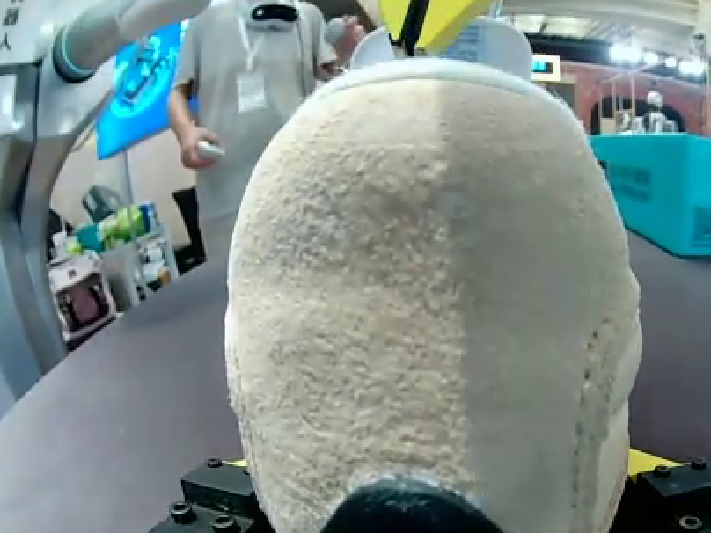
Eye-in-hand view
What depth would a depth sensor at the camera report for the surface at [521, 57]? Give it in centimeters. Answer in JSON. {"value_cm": 12.4}
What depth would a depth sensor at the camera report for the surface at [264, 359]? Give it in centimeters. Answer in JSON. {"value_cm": 5.8}
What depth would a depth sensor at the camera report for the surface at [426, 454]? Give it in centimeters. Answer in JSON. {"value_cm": 4.6}
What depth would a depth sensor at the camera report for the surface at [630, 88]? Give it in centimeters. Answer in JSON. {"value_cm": 374.2}
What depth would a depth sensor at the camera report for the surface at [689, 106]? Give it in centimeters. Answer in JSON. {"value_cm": 331.7}
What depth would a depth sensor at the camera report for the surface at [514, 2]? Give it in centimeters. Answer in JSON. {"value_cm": 410.0}
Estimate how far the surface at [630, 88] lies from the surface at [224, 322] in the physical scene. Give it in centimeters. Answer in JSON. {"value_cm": 577.3}
